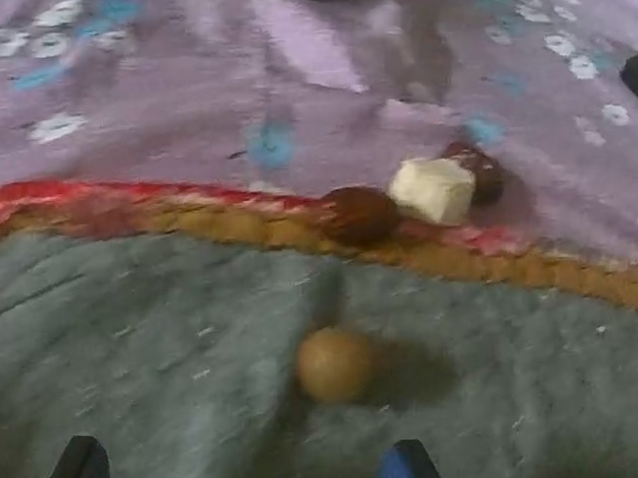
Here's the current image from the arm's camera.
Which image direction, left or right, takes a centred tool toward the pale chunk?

Right.

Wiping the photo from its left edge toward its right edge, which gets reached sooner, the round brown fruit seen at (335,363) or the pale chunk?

The round brown fruit.

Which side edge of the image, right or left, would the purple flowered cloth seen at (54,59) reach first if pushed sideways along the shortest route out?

Left.

